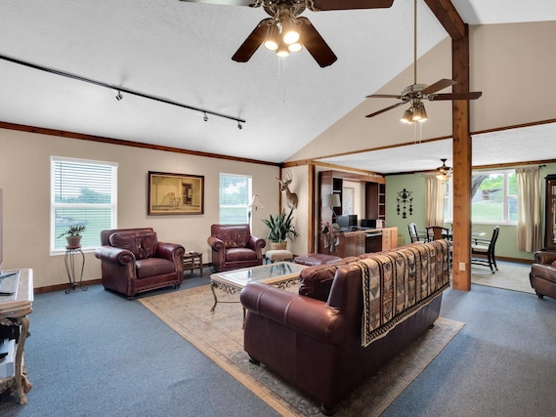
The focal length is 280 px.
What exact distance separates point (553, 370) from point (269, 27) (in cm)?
324

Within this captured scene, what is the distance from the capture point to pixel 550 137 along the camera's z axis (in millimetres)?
4267

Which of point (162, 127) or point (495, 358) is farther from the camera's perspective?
point (162, 127)

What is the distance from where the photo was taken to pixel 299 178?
6693mm

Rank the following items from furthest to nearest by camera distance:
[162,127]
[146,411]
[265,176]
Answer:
[265,176] > [162,127] > [146,411]

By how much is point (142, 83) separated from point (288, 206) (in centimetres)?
416

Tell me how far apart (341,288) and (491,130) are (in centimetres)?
372

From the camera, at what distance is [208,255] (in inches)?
234

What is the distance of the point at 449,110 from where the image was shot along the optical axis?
4209mm

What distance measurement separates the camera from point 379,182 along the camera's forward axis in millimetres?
8429

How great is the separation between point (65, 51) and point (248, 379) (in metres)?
3.60

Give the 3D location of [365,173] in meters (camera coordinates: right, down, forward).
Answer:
(2.57, -1.03, 8.28)

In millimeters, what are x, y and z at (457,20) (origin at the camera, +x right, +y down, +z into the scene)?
(2377, -2479, 3739)

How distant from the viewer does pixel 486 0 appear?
3254 mm

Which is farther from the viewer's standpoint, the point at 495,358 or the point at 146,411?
the point at 495,358

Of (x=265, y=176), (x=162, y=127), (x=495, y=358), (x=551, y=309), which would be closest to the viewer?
(x=495, y=358)

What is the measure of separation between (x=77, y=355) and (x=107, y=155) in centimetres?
329

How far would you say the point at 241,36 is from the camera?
332 centimetres

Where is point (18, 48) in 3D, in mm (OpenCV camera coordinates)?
(-2575, -1589, 2828)

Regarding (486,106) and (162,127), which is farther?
(162,127)

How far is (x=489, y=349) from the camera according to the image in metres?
2.52

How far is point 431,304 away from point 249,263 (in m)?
3.22

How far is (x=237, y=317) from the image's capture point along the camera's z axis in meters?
3.17
